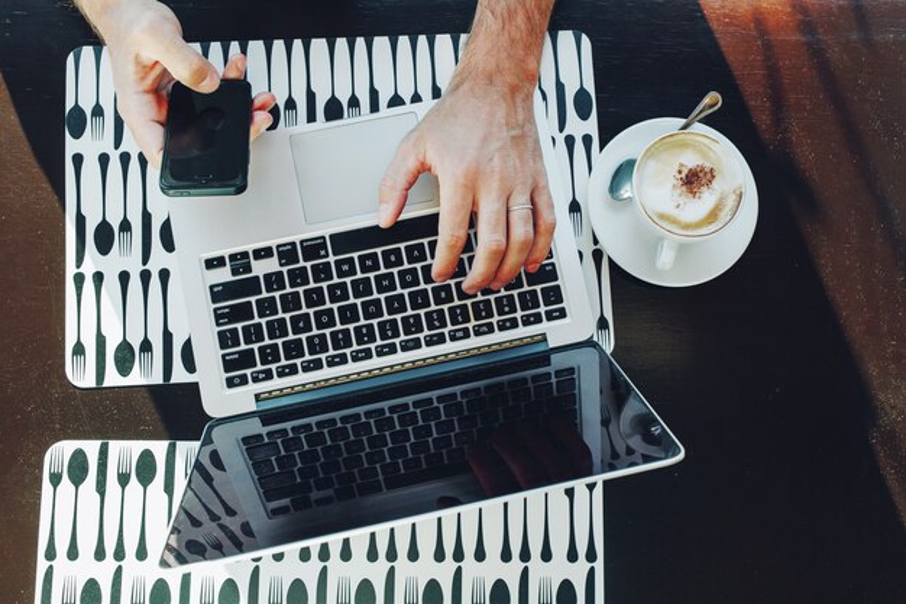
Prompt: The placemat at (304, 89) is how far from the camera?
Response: Depth: 1.010 m.

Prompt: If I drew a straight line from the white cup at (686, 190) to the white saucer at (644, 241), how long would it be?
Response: Around 0.056 m.

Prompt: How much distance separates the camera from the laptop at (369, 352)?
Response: Maybe 0.916 m.

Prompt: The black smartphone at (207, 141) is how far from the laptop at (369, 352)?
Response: 0.201 m or so.

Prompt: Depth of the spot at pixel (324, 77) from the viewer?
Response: It's about 1.012 m away.

